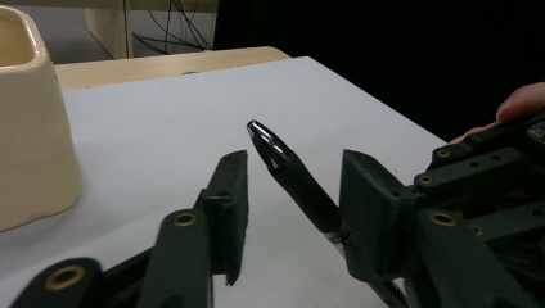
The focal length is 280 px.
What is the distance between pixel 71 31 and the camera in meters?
1.734

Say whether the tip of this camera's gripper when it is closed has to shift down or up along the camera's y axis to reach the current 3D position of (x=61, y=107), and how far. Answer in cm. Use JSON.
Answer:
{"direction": "up", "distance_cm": 3.4}

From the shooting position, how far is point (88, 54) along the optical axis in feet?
5.206

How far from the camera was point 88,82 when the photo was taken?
0.349 m

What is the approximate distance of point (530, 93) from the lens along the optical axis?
0.138 meters

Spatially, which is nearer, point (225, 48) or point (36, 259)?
point (36, 259)

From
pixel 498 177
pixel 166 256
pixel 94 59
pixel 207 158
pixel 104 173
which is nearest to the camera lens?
pixel 166 256

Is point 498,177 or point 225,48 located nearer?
point 498,177

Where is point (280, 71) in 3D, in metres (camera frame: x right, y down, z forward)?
(0.014, -0.142, 0.476)

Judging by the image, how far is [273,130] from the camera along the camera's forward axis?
0.345 m

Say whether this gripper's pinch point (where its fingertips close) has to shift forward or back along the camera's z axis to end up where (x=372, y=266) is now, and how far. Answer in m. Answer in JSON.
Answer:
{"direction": "back", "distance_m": 0.033}

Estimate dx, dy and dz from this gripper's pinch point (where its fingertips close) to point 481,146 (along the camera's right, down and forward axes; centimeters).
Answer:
(9.6, -1.1, 2.7)

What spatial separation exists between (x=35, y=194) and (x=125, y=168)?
0.079m

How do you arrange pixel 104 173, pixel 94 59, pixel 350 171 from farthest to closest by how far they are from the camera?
1. pixel 94 59
2. pixel 104 173
3. pixel 350 171

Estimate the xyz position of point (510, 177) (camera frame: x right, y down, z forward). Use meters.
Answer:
(0.109, 0.011, 0.127)

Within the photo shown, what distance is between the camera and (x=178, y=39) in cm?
188.5

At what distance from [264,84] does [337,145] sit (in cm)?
15.1

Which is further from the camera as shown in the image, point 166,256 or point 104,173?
point 104,173

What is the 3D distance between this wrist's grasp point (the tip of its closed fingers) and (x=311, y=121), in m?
0.279

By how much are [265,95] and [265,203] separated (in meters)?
0.193

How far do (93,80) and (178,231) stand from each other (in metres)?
0.374

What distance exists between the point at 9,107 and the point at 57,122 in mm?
24

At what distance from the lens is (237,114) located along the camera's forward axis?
35.0 cm

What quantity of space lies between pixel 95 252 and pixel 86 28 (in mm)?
2141

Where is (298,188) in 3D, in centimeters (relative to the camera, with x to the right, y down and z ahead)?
(1.0, 1.2, 10.2)

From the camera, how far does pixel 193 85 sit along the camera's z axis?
37.1 cm

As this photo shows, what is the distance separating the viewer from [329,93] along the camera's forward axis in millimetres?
462
